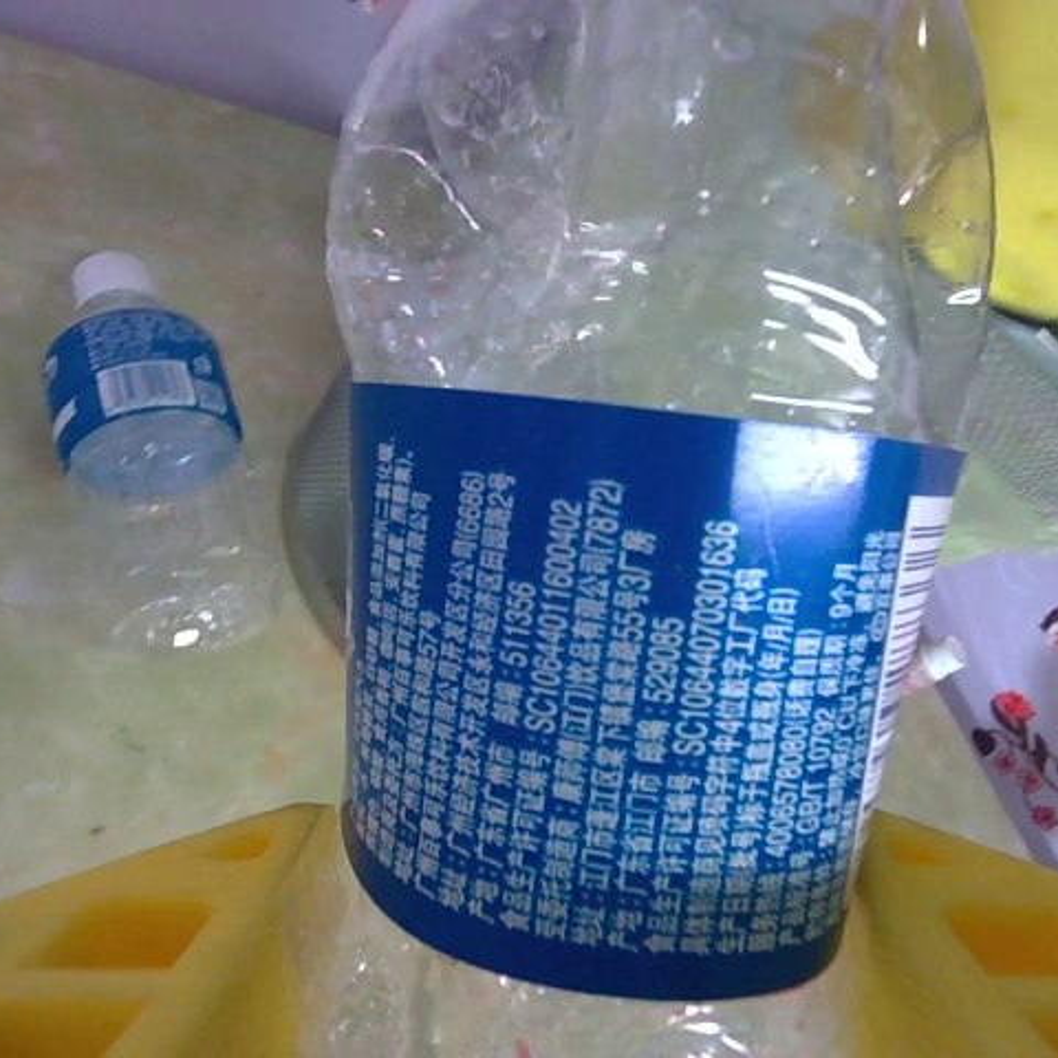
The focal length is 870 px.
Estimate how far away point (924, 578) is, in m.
0.068
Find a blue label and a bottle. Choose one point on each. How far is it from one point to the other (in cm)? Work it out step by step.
Blue label: pixel (635, 622), depth ≈ 5.8 cm
Bottle: pixel (179, 560), depth ≈ 34.5 cm
Gap across the image ≈ 15.9 cm
Depth gap = 34.5 - 5.8 = 28.7 cm
Distance = sqrt(gap across the image^2 + depth gap^2) = sqrt(15.9^2 + 28.7^2) = 32.8 cm
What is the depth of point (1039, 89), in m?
0.127
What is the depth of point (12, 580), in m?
0.300
